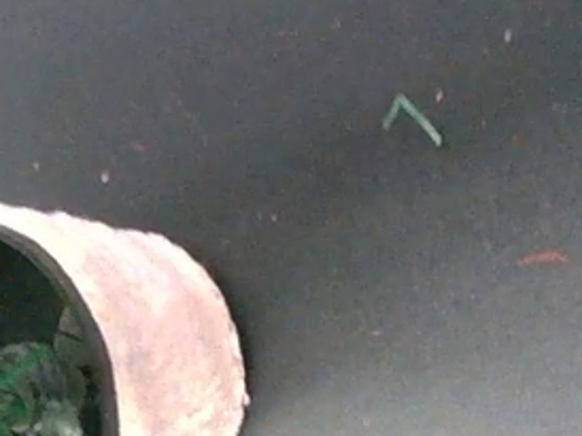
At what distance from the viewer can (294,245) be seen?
24.0cm

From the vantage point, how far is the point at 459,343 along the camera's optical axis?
8.43 inches

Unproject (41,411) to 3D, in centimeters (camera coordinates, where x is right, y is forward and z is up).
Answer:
(-6.6, 21.9, -5.2)

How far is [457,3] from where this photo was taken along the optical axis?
0.216 m

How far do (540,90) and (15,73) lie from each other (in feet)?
0.595

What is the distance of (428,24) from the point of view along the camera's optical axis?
0.220 meters

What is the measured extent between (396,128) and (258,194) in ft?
0.153

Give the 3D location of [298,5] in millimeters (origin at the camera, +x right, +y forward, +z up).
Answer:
(2, 240, 58)

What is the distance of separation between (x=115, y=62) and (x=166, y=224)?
5.5 cm

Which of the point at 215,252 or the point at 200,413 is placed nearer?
the point at 200,413

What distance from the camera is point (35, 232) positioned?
20.4cm

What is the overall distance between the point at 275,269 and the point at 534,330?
77 mm

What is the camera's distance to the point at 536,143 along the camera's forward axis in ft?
0.673

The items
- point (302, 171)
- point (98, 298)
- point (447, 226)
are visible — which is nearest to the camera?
point (98, 298)

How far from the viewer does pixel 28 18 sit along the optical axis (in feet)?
0.964

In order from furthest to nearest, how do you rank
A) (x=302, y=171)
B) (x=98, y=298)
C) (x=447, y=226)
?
(x=302, y=171)
(x=447, y=226)
(x=98, y=298)

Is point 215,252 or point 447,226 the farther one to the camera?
point 215,252

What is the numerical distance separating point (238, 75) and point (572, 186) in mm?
102

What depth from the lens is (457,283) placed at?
215mm

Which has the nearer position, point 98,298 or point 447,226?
point 98,298

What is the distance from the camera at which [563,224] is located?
0.660ft

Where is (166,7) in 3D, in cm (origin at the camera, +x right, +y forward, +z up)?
(-3.8, 26.3, 6.3)

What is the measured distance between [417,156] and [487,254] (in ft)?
0.105
